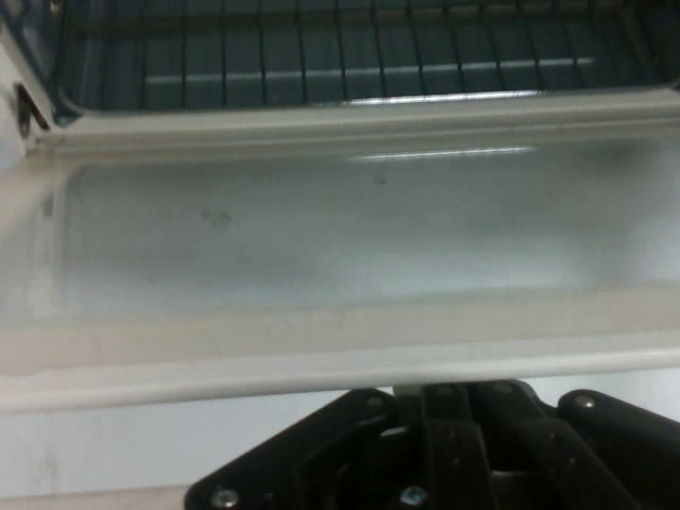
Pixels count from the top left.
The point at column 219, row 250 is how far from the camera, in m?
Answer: 0.386 metres.
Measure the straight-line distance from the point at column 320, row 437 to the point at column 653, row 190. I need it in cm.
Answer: 35.4 centimetres.
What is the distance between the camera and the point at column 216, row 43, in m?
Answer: 0.415 metres.
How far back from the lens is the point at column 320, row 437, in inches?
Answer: 4.7 inches.
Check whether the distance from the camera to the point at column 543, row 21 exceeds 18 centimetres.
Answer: Yes.
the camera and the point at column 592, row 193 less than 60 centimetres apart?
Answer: Yes.
